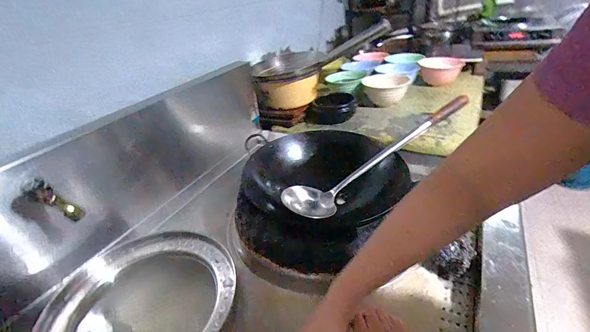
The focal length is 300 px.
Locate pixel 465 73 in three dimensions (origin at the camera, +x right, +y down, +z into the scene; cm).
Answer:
(63.3, -34.4, 111.6)

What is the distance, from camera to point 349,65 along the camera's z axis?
1271 millimetres

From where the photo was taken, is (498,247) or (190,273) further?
(190,273)

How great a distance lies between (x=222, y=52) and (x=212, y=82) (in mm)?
177

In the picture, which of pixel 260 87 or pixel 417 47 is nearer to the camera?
pixel 260 87

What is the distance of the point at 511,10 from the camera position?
62.46 inches

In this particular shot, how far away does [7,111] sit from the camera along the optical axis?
1.852ft

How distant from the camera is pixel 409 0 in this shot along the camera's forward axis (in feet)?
5.36

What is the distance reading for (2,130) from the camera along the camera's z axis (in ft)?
1.95

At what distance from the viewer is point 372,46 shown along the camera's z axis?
146.0 centimetres

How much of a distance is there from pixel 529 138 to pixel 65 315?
0.68 metres

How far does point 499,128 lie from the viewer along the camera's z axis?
0.30m

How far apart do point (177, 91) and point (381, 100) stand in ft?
2.12

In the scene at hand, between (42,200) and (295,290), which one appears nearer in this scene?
(42,200)

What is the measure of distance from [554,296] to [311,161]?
1214 millimetres

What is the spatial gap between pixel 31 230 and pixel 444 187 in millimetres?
626

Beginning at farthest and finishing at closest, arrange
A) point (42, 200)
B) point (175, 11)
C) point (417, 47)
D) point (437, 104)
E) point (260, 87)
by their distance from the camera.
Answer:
point (417, 47) > point (437, 104) > point (260, 87) > point (175, 11) > point (42, 200)

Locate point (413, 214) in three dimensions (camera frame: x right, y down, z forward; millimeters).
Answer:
(136, 56, 346)

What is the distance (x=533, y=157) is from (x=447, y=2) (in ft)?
5.81

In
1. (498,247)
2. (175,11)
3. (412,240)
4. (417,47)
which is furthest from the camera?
(417,47)

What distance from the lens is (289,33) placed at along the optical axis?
1.24 metres

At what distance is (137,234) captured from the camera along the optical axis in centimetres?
65.4

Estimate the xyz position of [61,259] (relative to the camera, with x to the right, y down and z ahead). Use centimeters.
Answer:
(-42.5, 17.0, 54.9)
